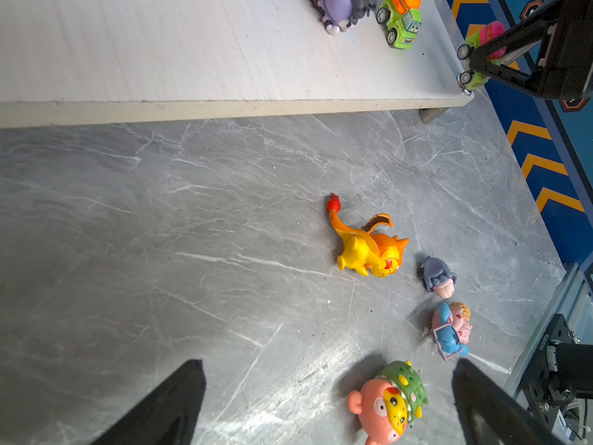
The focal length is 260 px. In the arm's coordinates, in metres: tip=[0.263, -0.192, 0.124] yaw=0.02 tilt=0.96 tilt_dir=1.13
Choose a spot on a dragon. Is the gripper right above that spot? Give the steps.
Dragon: at (372, 251)
Going straight down, the gripper lands at: (247, 352)
Gap right in the picture ≈ 0.091 m
Gap up in the picture ≈ 0.074 m
Picture right, in the arm's axes = (cos(yaw), sin(yaw)) = (cos(0.02), sin(0.02)) = (1.000, 0.020)
Picture up, in the arm's axes = (-sin(yaw), cos(yaw)) = (-0.020, 1.000)
Move = gap right × picture right + gap up × picture up = 0.091 × (1.000, 0.020) + 0.074 × (-0.020, 1.000) = (0.090, 0.076) m
Target = tip + move = (0.263, -0.192) + (0.090, 0.076) = (0.353, -0.116) m
Length of the move = √(0.090² + 0.076²) = 0.118 m
Lined up (within 0.02 m)? 0.118 ≥ 0.02, so no
